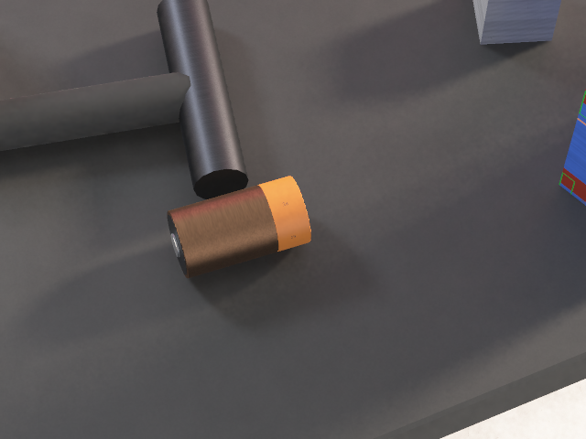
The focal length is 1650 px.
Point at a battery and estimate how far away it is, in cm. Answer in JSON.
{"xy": [239, 226], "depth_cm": 76.1}
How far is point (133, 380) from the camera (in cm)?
75.4
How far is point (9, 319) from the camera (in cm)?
76.9
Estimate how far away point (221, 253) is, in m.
0.76
